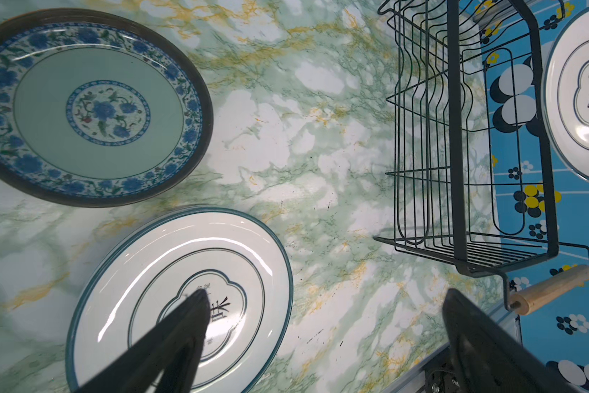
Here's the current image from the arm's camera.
* **the blue-patterned plate @ (87,106) distance (gripper tips):** 23.7 cm
